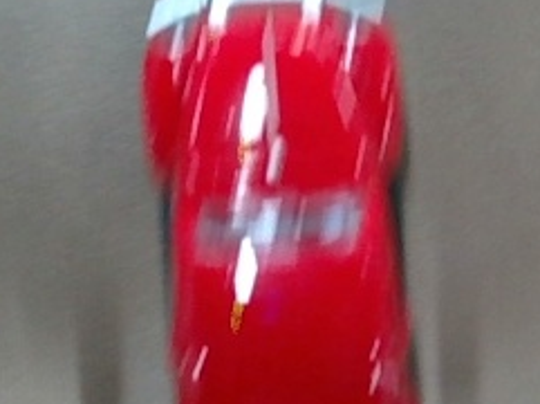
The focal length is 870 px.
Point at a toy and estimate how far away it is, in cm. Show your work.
Location: (267, 77)
Edges: (173, 307), (401, 293)
Apparent span = √((401 - 173)² + (307 - 293)²) = 228 px
Real span ≈ 3.8 cm
Distance from the camera = focal length · real span / apparent span = 870 · 3.8 / 228 = 14.5 cm
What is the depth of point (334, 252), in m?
0.140
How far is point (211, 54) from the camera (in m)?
0.144
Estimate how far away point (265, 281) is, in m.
0.139
